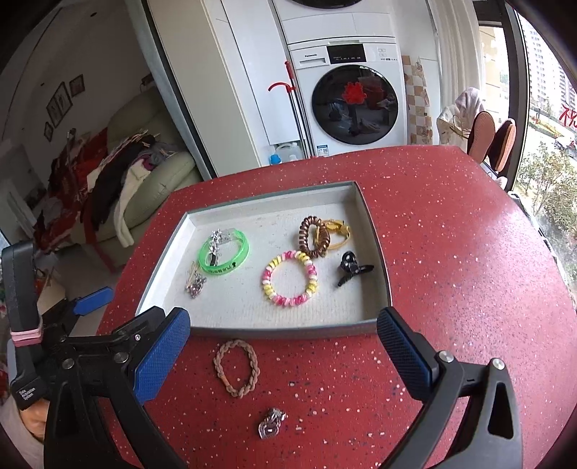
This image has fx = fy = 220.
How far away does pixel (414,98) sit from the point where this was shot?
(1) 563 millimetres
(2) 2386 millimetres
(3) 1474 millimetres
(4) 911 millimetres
(4)
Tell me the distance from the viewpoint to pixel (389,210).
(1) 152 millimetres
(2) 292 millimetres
(2)
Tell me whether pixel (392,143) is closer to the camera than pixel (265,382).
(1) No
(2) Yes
(1)
